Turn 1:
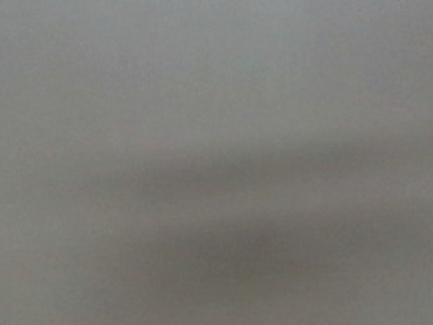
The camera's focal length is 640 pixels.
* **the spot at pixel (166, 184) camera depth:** 587 mm.
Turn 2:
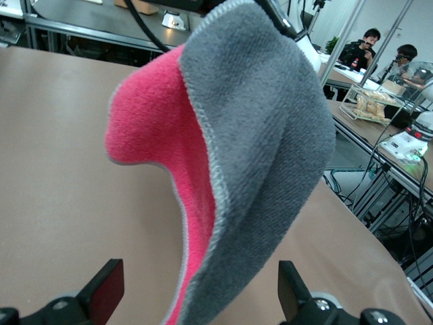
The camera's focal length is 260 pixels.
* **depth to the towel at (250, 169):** 122 mm.
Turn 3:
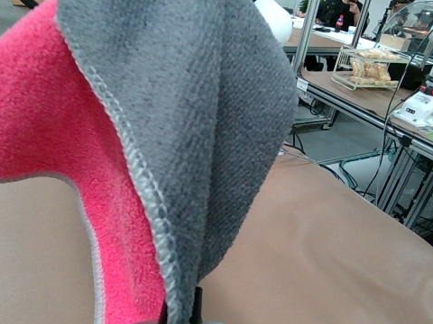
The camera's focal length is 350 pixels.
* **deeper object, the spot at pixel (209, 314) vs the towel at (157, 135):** The spot at pixel (209, 314).
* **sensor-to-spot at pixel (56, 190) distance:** 726 mm.
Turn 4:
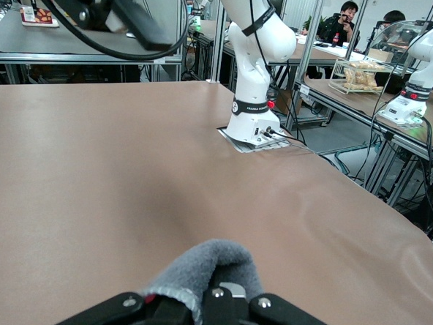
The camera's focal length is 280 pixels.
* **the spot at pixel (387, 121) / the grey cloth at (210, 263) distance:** 1536 mm.
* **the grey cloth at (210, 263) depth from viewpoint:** 134 mm.
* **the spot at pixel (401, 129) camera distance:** 1301 mm.
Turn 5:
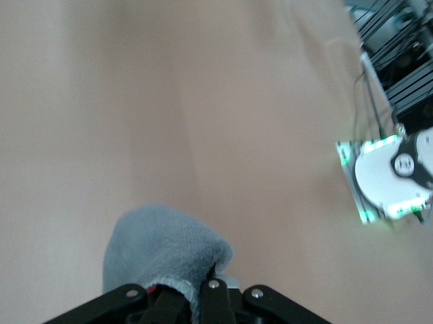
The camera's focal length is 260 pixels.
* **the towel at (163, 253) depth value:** 140 mm.
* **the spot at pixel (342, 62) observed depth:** 749 mm.
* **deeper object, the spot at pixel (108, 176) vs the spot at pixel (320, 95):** The spot at pixel (320, 95).
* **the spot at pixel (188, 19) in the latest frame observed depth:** 621 mm.
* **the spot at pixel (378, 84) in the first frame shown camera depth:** 545 mm.
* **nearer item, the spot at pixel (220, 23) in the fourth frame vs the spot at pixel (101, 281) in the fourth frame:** The spot at pixel (101, 281) in the fourth frame.
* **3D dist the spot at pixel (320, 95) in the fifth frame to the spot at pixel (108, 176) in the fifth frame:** 539 mm.
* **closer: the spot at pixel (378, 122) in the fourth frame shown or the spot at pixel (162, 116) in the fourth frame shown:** The spot at pixel (162, 116) in the fourth frame shown.
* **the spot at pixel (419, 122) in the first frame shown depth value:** 550 mm.
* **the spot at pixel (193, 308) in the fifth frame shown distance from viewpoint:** 115 mm.
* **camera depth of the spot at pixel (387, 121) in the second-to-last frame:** 1385 mm.
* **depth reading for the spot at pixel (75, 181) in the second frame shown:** 619 mm.
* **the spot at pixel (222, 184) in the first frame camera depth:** 582 mm.
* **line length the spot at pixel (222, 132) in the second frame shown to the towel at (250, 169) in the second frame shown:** 22 mm.
